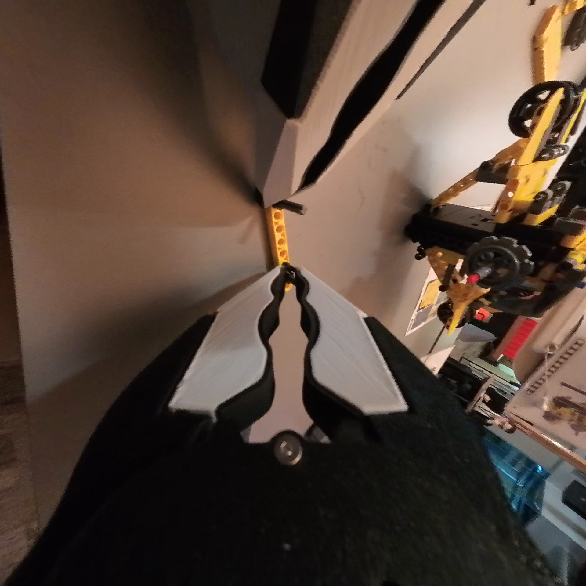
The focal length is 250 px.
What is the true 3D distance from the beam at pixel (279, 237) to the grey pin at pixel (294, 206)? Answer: 0.028 m
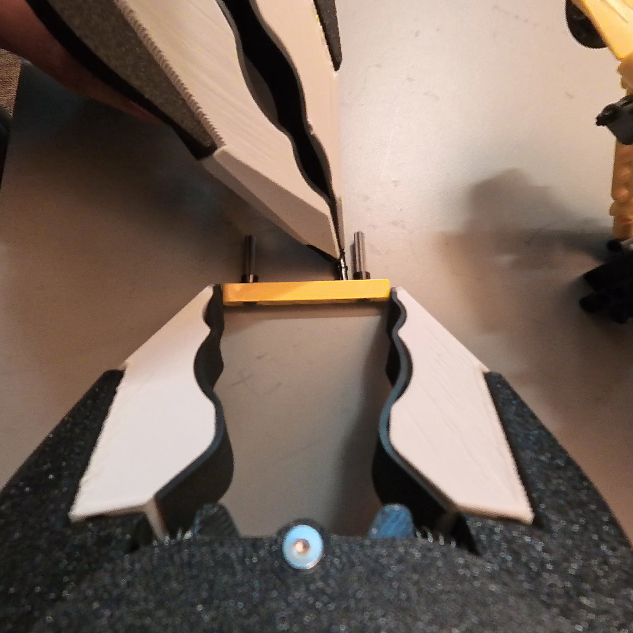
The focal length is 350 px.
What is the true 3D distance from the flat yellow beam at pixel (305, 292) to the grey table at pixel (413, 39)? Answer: 0.153 m
